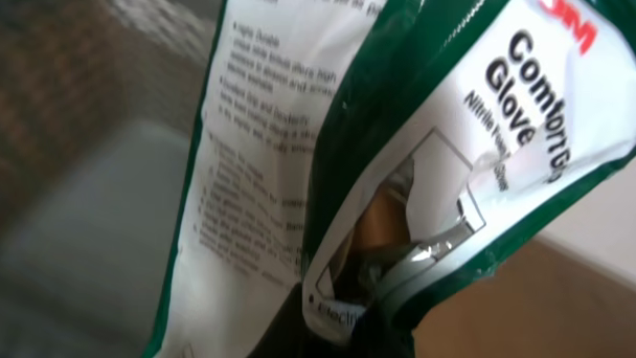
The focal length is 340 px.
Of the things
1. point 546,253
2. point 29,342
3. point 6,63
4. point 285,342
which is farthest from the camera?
point 546,253

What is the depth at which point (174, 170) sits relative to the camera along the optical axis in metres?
0.511

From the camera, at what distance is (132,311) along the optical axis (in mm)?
399

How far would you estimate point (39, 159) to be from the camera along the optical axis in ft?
1.316

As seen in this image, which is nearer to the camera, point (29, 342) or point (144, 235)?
point (29, 342)

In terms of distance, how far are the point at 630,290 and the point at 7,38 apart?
113.2cm

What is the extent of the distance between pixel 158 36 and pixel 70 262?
29.3cm

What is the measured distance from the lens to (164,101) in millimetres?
497

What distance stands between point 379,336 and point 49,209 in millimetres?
505

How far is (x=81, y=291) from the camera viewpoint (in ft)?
1.308

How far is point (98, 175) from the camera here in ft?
1.544

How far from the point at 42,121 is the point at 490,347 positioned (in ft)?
2.335

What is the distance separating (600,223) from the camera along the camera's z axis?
67.1 centimetres

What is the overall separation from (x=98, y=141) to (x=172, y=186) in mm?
118

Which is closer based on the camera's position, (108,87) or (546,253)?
(108,87)

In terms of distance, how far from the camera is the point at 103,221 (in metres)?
0.444

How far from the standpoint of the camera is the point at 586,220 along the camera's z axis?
26.76 inches

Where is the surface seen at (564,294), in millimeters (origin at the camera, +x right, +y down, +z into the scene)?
(499, 234, 671)

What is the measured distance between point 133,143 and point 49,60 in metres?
0.171

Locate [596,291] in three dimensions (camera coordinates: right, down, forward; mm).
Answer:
(595, 240, 704)

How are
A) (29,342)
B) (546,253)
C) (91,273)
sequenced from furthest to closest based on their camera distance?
(546,253)
(91,273)
(29,342)

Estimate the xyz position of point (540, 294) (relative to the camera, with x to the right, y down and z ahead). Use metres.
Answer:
(0.437, 0.227, 0.653)

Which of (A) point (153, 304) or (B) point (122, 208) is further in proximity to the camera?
(B) point (122, 208)
